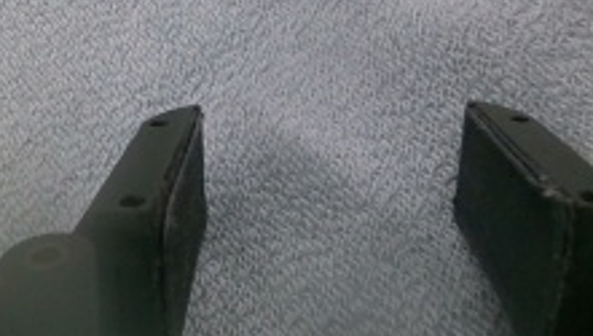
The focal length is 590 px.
<question>Pixel (49, 168) — depth, in inches?</question>
<answer>6.0 in</answer>
<question>How far off is pixel (379, 68) from whoever took this picture, in inches?</question>
<answer>5.8 in</answer>
<question>How far away from the viewer does pixel (559, 229) sit, in inches?</question>
<answer>3.0 in</answer>
<question>Which one is closer to the lens, pixel (495, 224) or pixel (419, 68), in this image?</question>
<answer>pixel (495, 224)</answer>
<question>is pixel (444, 211) more distant from the lens than pixel (52, 60)
Yes or no?</question>
<answer>no</answer>
<question>If I drew a straight line from pixel (52, 60) to pixel (559, 229), how long would it be, in inches?</question>
<answer>5.7 in</answer>
